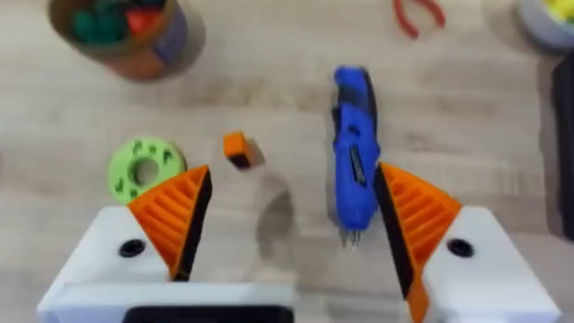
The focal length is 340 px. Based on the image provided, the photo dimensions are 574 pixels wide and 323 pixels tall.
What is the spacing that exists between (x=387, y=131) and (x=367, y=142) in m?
0.058

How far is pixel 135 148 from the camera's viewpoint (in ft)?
1.372

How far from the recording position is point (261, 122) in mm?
441

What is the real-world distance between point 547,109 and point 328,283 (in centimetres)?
35.3

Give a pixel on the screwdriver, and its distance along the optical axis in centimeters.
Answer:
(354,179), 37.7 centimeters

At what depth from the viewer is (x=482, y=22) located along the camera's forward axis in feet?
1.541

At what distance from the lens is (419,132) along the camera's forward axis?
43.2 centimetres

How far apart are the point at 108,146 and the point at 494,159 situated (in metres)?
0.485

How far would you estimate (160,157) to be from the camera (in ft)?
1.350

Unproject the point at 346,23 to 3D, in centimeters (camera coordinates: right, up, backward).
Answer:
(8.3, 19.2, -47.4)

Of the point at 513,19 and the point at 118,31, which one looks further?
the point at 513,19

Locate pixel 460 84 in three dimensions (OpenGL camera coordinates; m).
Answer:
(0.227, 0.100, -0.446)

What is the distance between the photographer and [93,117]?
0.449 meters

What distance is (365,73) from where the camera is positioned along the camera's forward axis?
41.9 centimetres

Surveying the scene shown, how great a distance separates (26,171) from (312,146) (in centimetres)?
36.3

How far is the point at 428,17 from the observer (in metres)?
0.473

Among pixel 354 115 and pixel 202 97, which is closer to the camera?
pixel 354 115
